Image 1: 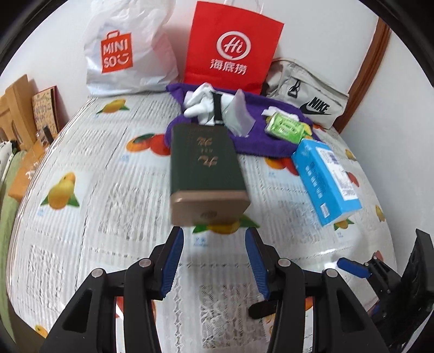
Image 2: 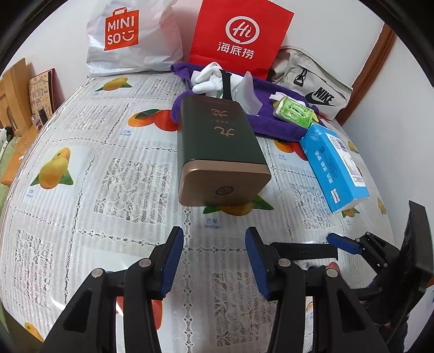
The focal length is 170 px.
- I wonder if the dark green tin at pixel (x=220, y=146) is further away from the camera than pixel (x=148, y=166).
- Nope
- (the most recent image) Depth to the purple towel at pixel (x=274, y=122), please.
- Approximately 24.7 centimeters
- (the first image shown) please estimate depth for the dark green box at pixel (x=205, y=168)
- Approximately 17.0 centimeters
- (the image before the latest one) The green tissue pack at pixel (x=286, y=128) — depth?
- Approximately 29.8 centimeters
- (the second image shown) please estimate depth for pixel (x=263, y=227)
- Approximately 18.3 centimeters
